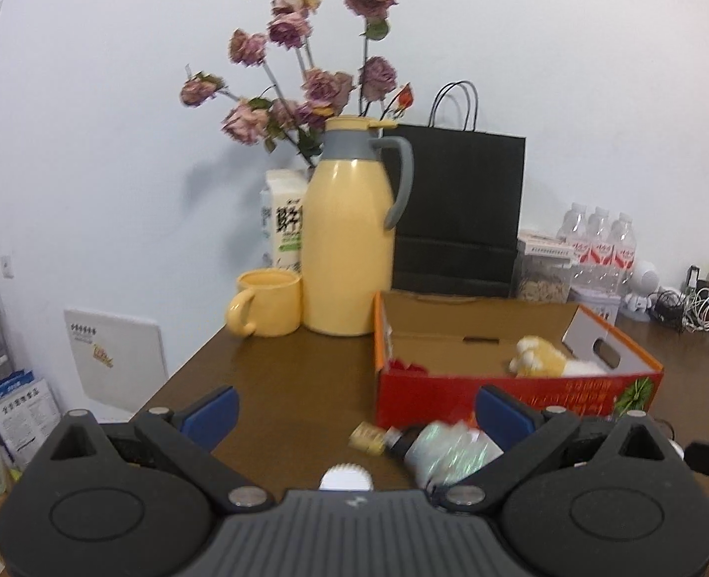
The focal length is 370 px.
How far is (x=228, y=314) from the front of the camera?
0.470m

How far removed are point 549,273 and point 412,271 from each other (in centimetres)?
25.3

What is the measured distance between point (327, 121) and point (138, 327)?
77.0cm

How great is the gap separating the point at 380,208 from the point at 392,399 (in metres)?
0.278

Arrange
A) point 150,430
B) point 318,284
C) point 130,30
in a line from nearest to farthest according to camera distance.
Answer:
point 150,430 → point 318,284 → point 130,30

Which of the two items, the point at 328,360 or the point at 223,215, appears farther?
the point at 223,215

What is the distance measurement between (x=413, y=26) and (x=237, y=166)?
18.95 inches

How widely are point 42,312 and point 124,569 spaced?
1423 mm

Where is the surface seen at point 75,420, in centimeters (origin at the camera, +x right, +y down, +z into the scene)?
(-7.4, 3.5, 7.3)

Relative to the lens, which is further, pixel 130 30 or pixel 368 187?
pixel 130 30

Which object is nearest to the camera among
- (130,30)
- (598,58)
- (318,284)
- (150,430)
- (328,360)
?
(150,430)

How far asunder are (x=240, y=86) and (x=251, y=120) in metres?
0.295

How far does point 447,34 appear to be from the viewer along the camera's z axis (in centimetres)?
61.4

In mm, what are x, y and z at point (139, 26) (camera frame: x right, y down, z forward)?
(-560, -685, 662)

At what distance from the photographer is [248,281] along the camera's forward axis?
1.838 feet

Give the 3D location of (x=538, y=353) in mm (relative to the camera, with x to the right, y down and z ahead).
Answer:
(205, 72, 374)

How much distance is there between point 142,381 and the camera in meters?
0.953

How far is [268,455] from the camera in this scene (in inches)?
11.72

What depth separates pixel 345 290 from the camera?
520 millimetres

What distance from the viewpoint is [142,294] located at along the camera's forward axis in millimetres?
877

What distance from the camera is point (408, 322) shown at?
0.534m

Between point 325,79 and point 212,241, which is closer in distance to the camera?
point 325,79

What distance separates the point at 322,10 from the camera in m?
0.626
